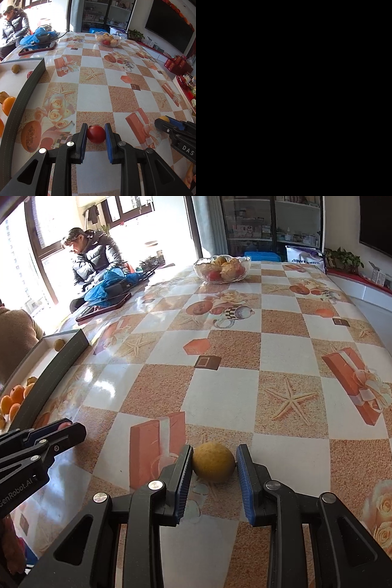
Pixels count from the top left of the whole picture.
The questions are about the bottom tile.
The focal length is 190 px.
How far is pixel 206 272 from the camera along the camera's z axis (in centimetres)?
32.2

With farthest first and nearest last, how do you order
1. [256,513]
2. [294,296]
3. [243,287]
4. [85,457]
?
[243,287] > [294,296] > [85,457] > [256,513]

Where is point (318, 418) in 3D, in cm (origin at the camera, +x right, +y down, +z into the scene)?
(9.8, 2.1, 12.5)

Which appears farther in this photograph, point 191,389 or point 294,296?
point 294,296

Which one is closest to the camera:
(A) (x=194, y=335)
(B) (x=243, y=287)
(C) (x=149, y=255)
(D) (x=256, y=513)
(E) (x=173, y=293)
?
(D) (x=256, y=513)

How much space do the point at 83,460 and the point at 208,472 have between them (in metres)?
0.125

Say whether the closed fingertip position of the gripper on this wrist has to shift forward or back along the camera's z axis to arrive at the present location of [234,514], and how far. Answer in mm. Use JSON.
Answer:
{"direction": "back", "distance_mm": 27}

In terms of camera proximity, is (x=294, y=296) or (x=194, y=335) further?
(x=294, y=296)

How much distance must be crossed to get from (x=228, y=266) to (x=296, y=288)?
138 millimetres

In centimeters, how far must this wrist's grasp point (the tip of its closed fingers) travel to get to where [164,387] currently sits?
8.6

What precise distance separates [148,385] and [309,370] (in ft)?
0.533

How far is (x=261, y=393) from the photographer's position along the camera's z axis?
153 millimetres

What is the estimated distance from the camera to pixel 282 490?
6.4 cm

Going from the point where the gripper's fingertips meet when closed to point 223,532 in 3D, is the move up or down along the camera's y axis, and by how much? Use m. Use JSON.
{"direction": "down", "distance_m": 0.045}

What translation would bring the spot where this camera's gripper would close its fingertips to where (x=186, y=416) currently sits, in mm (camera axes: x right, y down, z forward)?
(-22, -23, 28)

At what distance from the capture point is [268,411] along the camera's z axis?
14.1cm

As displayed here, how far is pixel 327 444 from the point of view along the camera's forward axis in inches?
4.36

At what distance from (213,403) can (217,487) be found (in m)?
0.071

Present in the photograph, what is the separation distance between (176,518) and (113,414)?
13.7 centimetres

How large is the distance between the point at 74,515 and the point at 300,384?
239mm

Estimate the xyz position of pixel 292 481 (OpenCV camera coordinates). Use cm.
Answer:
(6.5, 6.0, 10.3)

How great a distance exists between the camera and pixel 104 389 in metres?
0.199

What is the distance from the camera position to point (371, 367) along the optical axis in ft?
0.450

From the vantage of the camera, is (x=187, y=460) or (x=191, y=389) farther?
(x=191, y=389)

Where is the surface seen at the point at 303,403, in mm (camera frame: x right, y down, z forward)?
(89, 9, 137)

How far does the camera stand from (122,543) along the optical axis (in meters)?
0.094

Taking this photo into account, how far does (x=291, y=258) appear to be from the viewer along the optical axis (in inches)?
43.87
